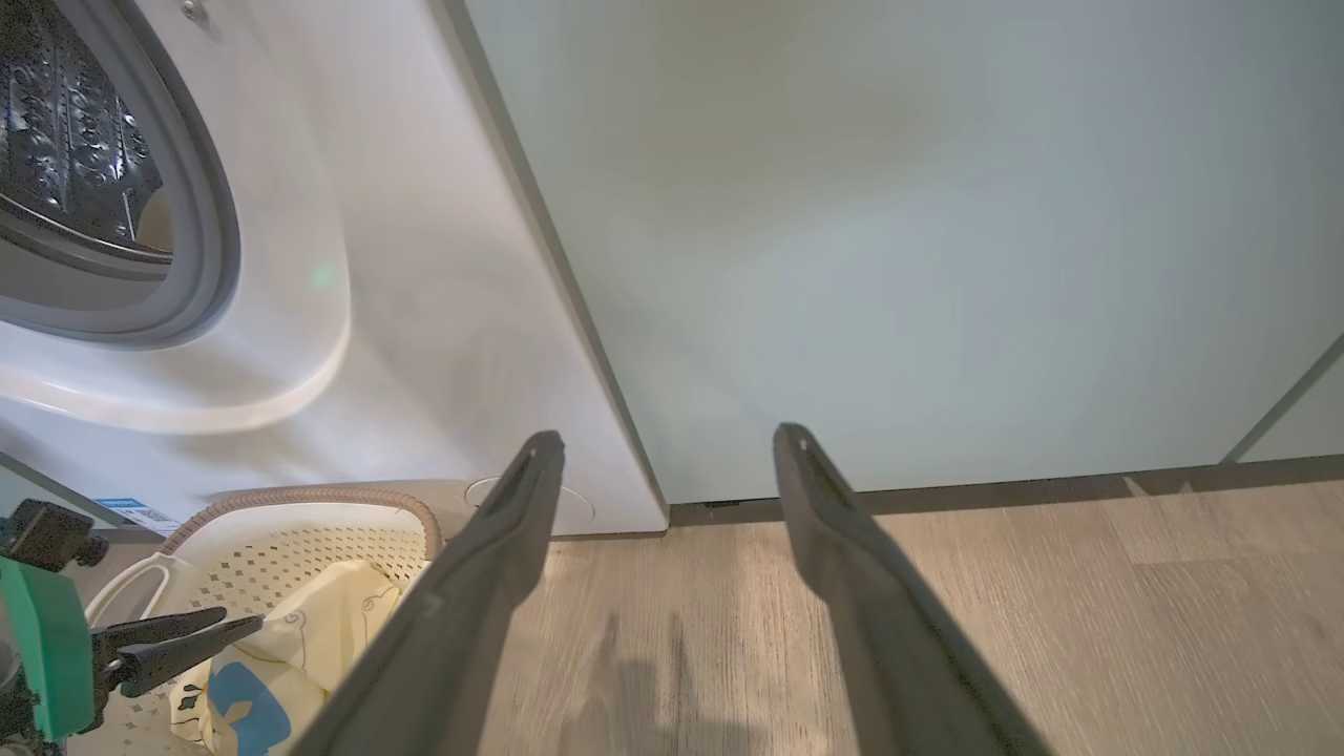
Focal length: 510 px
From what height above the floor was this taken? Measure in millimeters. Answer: About 473 mm.
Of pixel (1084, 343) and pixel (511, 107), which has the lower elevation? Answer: Pixel (1084, 343).
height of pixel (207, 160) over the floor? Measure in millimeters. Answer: About 413 mm.
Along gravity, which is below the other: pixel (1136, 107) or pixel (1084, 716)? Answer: Pixel (1084, 716).
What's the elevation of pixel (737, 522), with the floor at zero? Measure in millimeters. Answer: About 0 mm.
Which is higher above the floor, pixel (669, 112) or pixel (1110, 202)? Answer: Pixel (669, 112).
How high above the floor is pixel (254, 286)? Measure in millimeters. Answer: About 340 mm.
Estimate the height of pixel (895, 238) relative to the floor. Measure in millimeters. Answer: About 326 mm.
